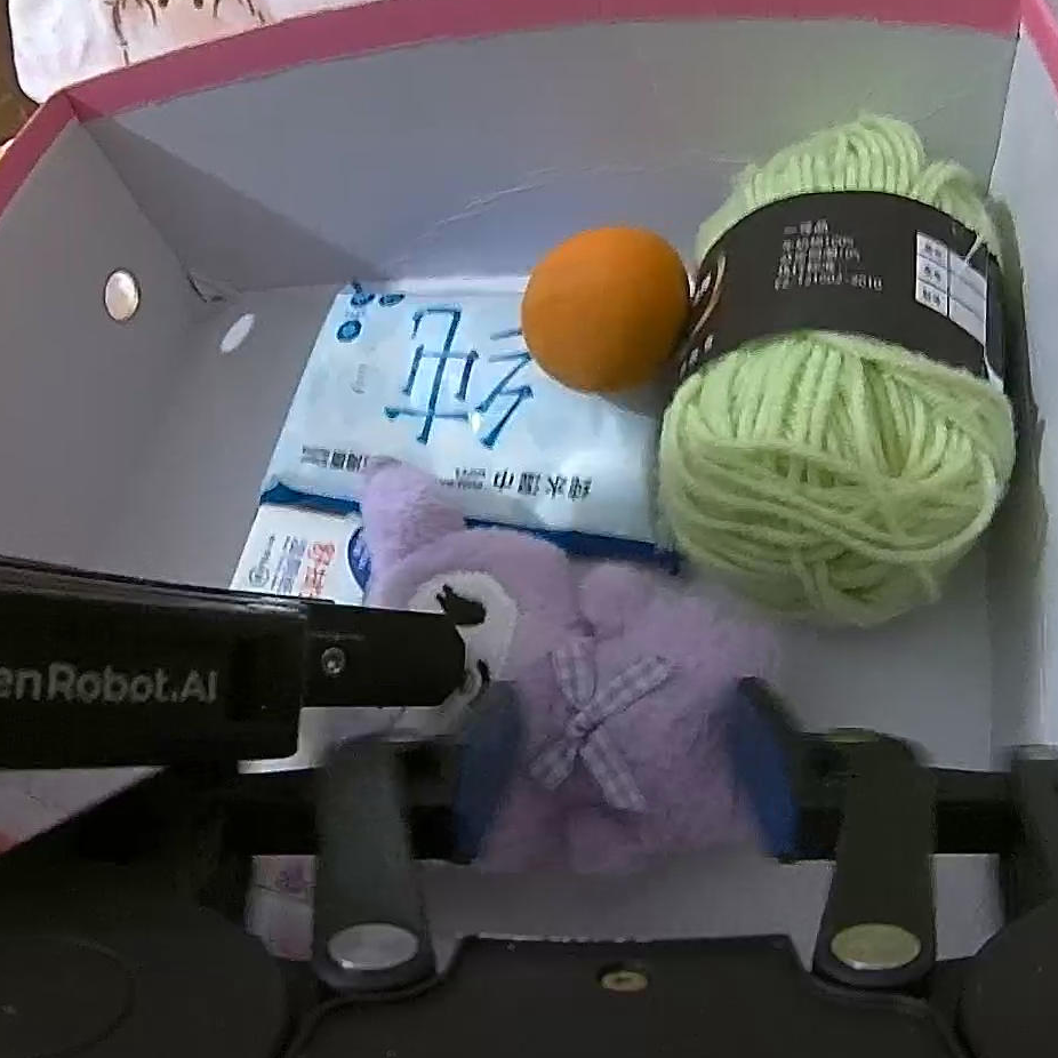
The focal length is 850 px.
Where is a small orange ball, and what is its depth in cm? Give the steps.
Position in the image: (604, 307)
Opposite edges: (604, 227), (604, 393)
Apparent size = 393 - 227 = 166 px
Actual size ~ 4.0 cm
Distance from the camera = focal length * actual size / apparent size = 850 * 4.0 / 166 = 20.5 cm
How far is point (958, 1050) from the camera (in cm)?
4.6
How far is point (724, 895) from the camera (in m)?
0.175
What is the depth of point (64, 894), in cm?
5.6
